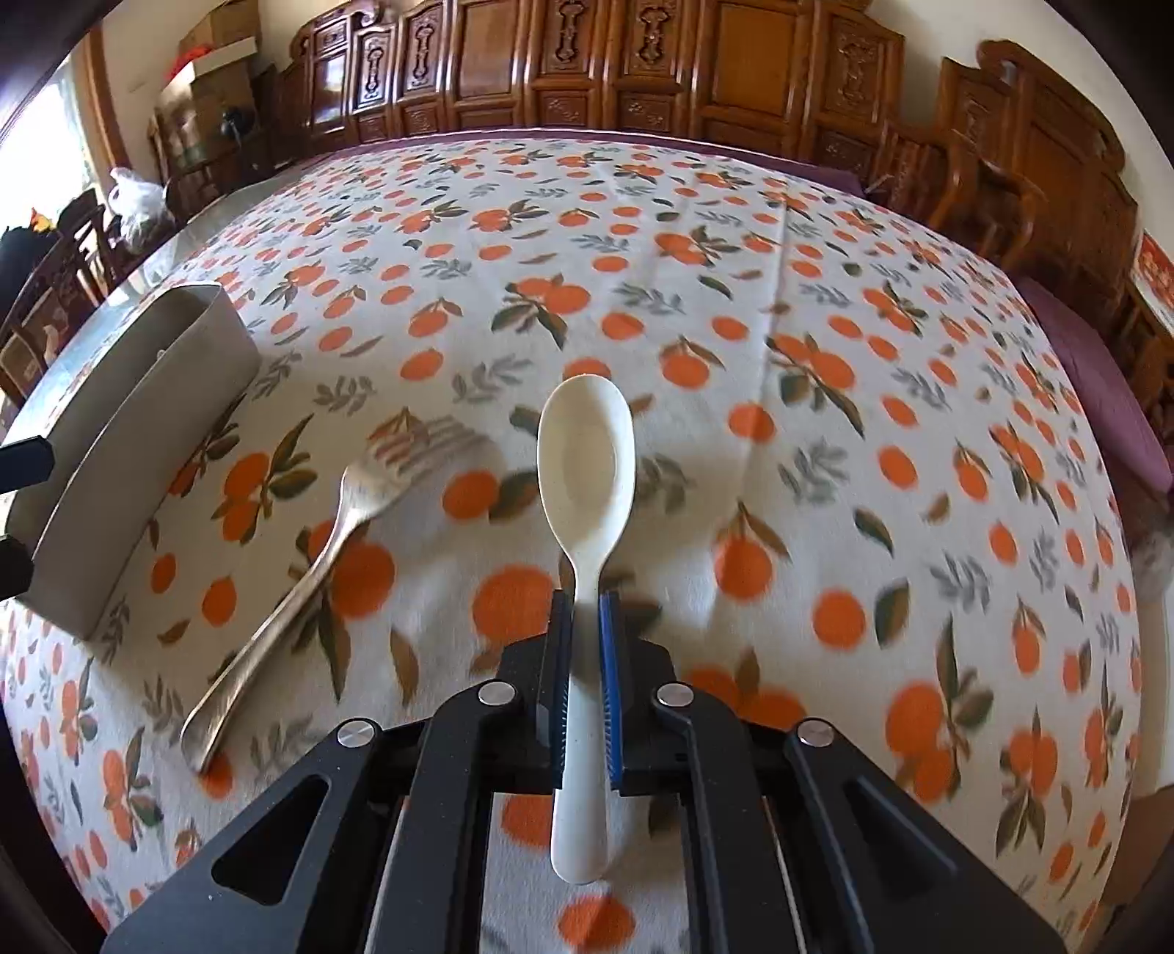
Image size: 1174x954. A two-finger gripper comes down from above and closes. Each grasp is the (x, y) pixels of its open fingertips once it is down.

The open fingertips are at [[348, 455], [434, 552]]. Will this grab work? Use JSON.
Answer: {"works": true}

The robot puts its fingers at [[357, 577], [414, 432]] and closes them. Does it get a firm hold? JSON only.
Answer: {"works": false, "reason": "slips"}

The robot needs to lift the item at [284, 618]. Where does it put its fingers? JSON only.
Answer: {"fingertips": [[324, 471], [456, 555]]}

